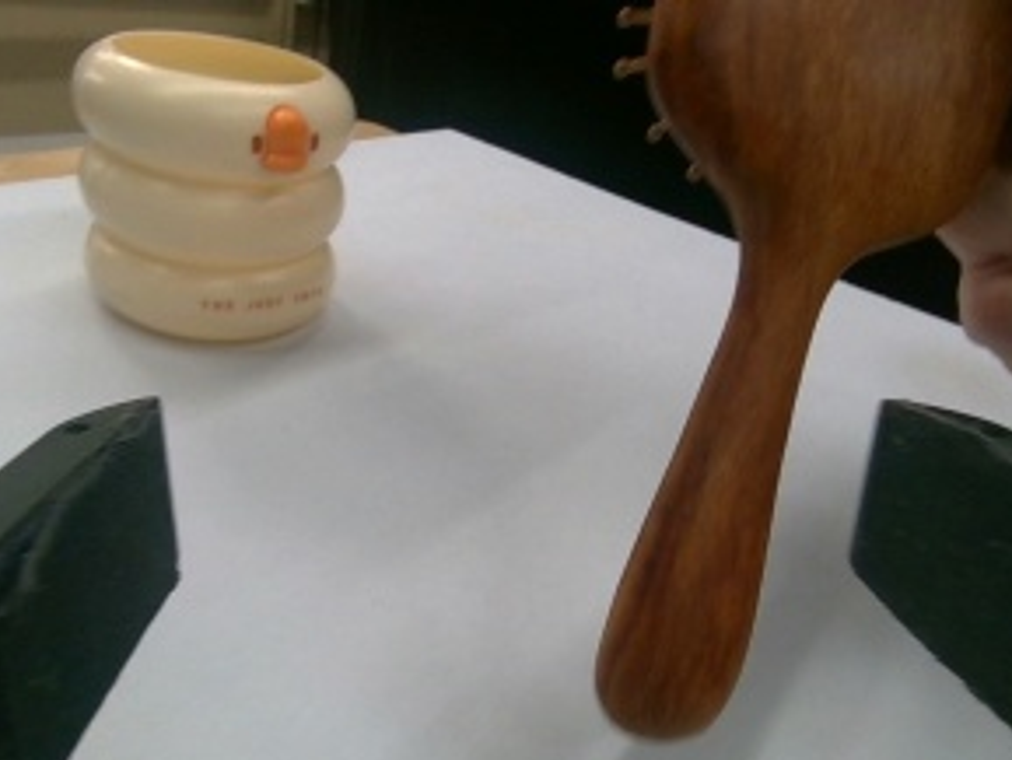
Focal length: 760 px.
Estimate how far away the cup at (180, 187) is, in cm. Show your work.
Real size ≈ 9.7 cm
Opposite edges: (82, 187), (341, 187)
Size in the image = 341 − 82 = 259 px
Depth = focal length × real size / size in the image = 760 × 9.7 / 259 = 28.5 cm
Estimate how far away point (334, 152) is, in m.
0.286
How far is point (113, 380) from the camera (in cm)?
27.7
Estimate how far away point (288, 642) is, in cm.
19.6
